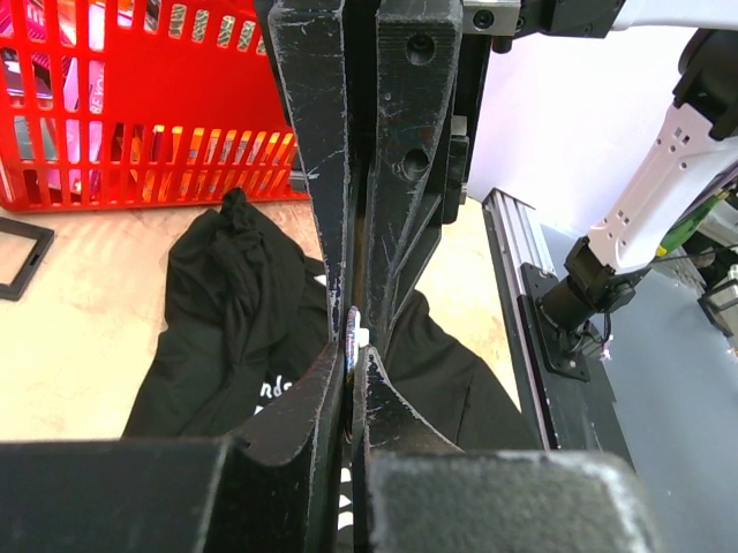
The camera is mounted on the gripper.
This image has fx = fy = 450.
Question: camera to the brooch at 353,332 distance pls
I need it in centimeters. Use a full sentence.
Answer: From the viewpoint of this photo, the brooch at 353,332 is 14.6 cm away.

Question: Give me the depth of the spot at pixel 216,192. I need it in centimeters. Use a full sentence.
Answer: From where the picture was taken, the spot at pixel 216,192 is about 46.1 cm away.

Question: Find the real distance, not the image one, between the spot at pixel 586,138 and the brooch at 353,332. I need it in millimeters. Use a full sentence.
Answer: The actual distance between the spot at pixel 586,138 and the brooch at 353,332 is close to 766 mm.

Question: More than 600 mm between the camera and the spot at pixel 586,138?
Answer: yes

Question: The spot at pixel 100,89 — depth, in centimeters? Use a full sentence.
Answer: The spot at pixel 100,89 appears at a camera distance of 33.0 cm.

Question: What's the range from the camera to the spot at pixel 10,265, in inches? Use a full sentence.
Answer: The spot at pixel 10,265 is at a depth of 13.4 in.

